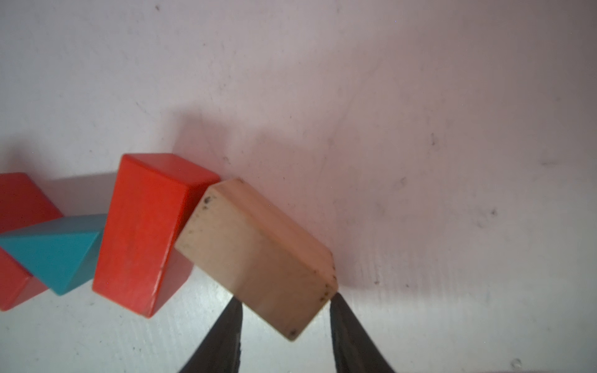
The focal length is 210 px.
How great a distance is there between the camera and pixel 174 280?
9.9 centimetres

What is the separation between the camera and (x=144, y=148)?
10.7cm

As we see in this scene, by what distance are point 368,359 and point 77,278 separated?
0.406ft

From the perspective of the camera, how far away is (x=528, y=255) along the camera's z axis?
97 mm

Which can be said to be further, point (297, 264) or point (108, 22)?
point (108, 22)

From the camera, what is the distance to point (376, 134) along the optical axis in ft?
0.319

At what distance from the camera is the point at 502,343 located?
10.5cm

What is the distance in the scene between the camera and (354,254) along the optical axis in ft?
0.348

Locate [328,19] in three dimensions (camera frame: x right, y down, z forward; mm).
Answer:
(17, -69, 92)

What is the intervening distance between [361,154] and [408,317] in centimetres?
8.4

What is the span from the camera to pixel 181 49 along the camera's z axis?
3.96 inches

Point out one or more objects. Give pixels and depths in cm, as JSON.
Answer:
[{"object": "red block", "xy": [145, 226], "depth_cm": 8.1}, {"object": "teal triangle", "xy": [54, 252], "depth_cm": 9.0}, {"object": "plain wood block", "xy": [258, 255], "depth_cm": 7.7}]

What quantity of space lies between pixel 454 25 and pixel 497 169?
2.41 inches

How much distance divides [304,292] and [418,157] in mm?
76

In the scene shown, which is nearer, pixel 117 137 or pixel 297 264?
pixel 297 264

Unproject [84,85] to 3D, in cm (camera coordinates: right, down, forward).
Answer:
(-10.6, -4.9, 10.8)

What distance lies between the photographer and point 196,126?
0.104 metres
